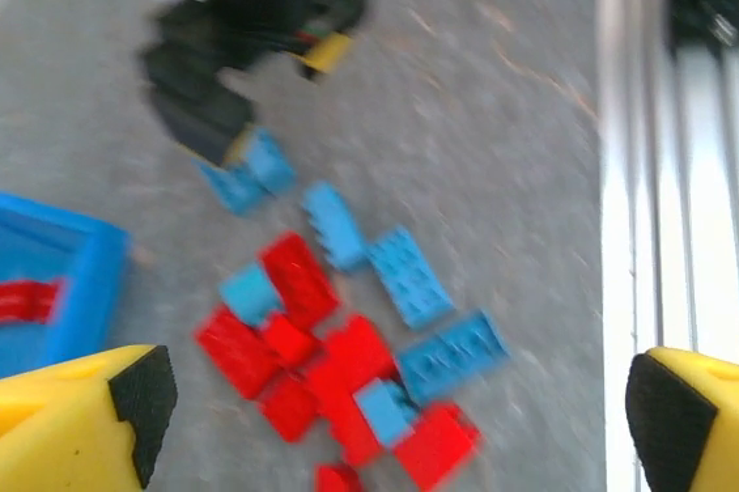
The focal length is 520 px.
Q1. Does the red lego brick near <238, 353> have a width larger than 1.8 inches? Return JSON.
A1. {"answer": false}

